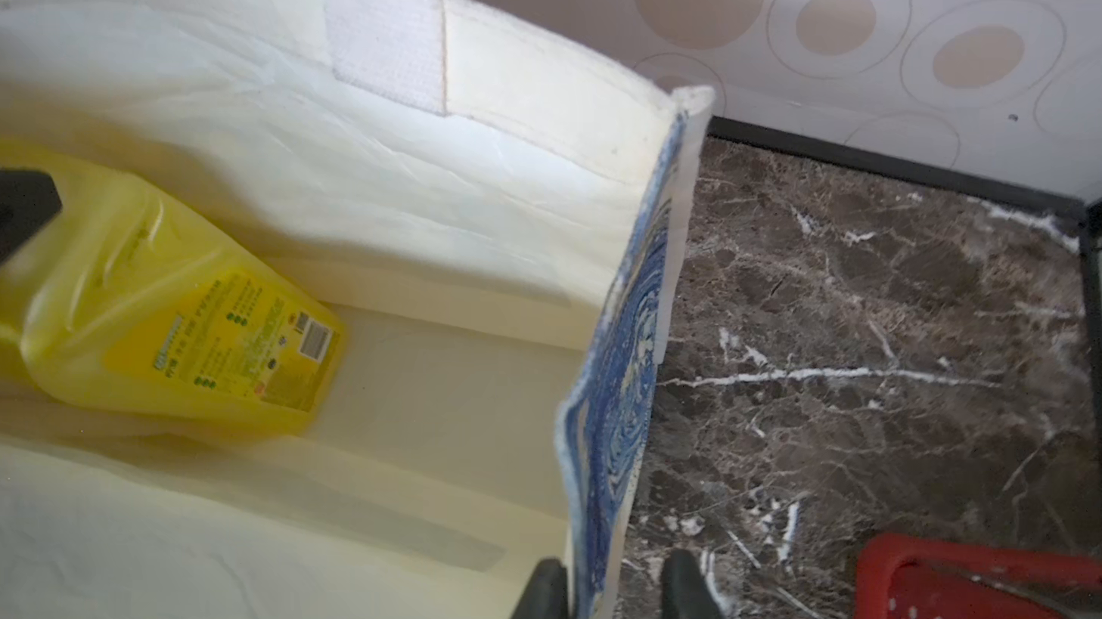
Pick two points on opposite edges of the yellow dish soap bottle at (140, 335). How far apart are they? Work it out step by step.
Real size ≈ 9.7 cm
Endpoints: (120, 412), (177, 200)
Size in pixels = √((177 - 120)² + (412 - 200)²) = 220 px
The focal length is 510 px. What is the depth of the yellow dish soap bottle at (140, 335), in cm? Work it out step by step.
Depth = focal length × real size / size in pixels = 510 × 9.7 / 220 = 22.5 cm
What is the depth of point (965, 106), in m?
0.433
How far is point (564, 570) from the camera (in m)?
0.090
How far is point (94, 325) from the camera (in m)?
0.208
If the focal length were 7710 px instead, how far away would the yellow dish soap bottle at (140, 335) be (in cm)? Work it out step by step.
Depth = focal length × real size / size in pixels = 7710 × 9.7 / 220 = 339.9 cm
